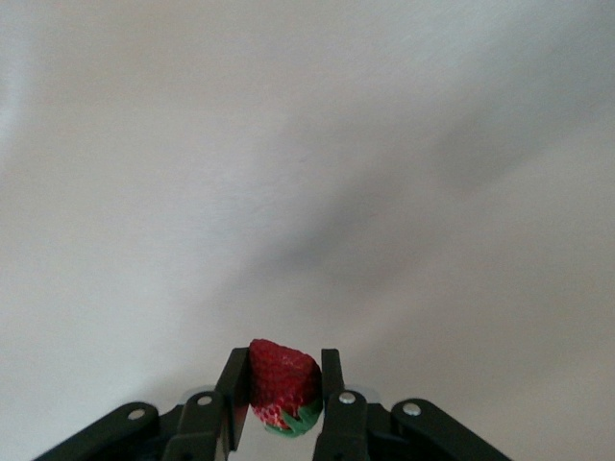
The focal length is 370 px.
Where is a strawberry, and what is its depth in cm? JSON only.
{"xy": [286, 384], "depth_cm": 14.1}
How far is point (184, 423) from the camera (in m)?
0.105
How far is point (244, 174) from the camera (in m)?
0.294
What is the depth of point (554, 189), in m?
0.245
